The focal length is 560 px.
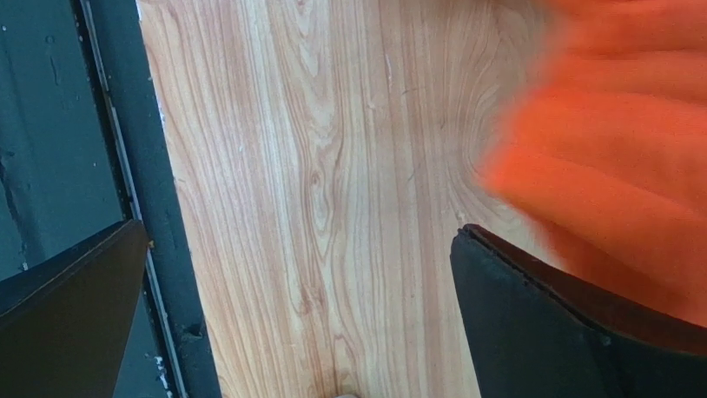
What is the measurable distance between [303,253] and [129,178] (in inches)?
4.02

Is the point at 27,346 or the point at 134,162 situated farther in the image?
the point at 134,162

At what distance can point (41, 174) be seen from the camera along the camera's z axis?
0.283 metres

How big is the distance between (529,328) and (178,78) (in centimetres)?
22.4

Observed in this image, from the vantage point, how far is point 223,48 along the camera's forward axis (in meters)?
0.269

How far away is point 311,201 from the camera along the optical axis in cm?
29.4

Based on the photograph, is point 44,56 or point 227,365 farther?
point 227,365

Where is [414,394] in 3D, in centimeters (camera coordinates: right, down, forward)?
(3.4, 11.1, 33.0)

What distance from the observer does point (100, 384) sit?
116 mm

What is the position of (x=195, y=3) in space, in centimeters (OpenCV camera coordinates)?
(-7.7, -9.6, 26.2)

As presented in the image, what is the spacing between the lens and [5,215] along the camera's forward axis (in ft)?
0.943

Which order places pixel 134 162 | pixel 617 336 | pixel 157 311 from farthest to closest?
pixel 157 311 → pixel 134 162 → pixel 617 336

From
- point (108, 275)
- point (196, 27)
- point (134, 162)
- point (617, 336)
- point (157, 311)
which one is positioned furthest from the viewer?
point (157, 311)

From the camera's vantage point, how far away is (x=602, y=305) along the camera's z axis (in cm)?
9.4

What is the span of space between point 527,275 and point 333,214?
0.193m

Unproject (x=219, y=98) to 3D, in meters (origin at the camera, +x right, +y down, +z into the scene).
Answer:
(-0.068, -0.051, 0.277)

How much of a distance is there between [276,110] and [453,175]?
3.77 inches

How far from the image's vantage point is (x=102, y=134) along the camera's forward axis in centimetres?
28.0

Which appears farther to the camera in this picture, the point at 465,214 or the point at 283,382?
the point at 283,382

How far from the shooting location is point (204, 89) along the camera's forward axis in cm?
27.5

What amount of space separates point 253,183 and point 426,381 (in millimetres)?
150

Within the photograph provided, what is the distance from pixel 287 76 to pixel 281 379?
0.173 meters

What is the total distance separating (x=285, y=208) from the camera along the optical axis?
29.5 centimetres
